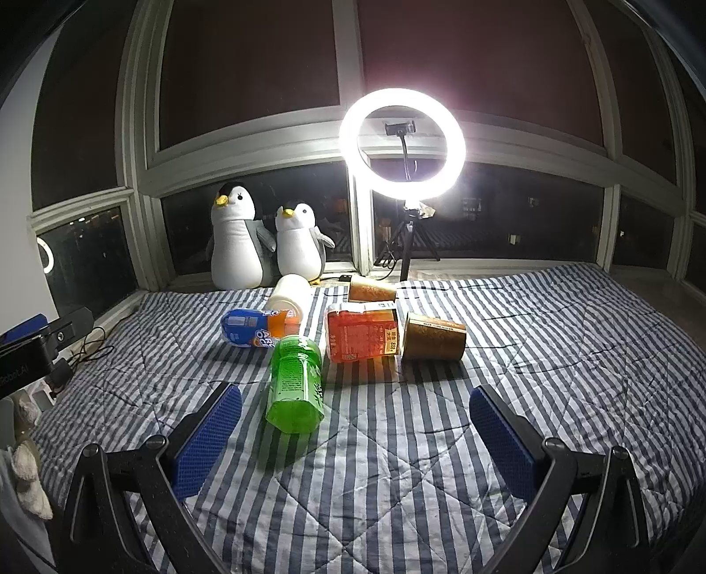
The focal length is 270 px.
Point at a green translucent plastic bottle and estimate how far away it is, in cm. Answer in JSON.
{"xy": [295, 401], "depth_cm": 26.2}
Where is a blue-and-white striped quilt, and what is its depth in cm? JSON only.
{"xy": [396, 485], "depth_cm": 21.9}
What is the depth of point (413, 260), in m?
0.776
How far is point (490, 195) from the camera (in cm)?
68.1
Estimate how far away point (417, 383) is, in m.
0.349
